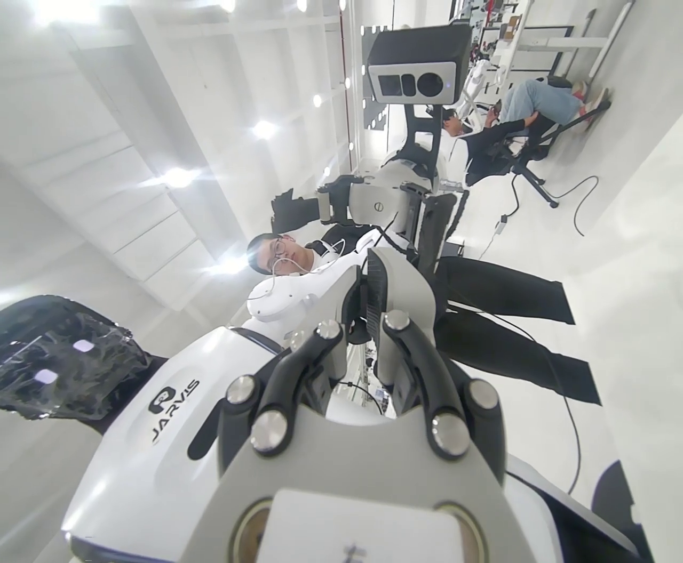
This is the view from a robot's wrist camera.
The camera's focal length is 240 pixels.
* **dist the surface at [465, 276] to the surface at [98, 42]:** 4.2 meters.
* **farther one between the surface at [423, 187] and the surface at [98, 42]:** The surface at [98, 42].
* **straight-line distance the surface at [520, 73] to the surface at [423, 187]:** 3.4 meters.
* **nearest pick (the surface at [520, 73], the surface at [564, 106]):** The surface at [564, 106].
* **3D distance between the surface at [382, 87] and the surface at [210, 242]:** 4.5 meters.
